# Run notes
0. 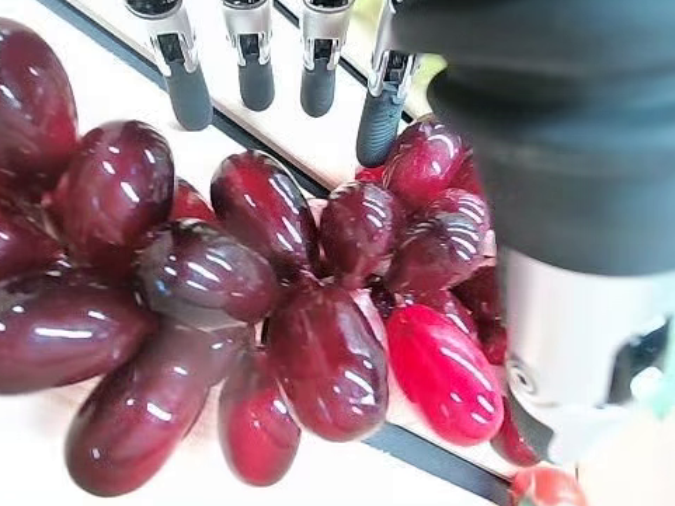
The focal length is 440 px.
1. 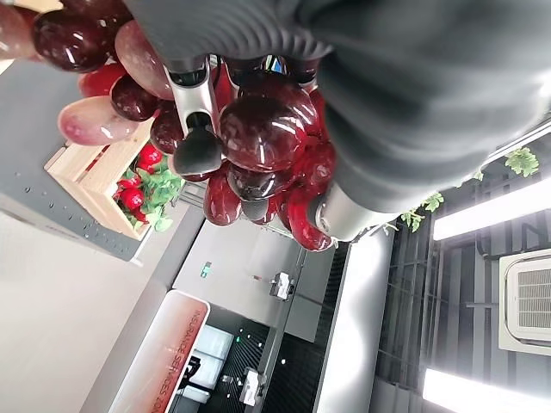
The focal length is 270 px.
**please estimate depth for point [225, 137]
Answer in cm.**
10.4 cm.

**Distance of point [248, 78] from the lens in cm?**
10.7 cm.

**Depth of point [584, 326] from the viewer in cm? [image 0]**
7.3 cm.

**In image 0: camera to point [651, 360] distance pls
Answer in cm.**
7.9 cm.

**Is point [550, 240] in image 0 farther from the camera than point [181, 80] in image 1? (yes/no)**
No.

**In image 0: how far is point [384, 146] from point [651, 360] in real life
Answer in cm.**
11.1 cm.

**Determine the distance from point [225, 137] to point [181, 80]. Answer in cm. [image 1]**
2.6 cm.

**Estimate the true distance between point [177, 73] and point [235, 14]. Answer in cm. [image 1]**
4.6 cm.

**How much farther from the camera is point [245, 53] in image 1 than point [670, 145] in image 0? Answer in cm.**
2.2 cm.

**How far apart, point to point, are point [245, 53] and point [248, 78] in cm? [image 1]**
3.5 cm.

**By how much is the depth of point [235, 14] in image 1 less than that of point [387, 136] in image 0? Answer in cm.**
10.1 cm.

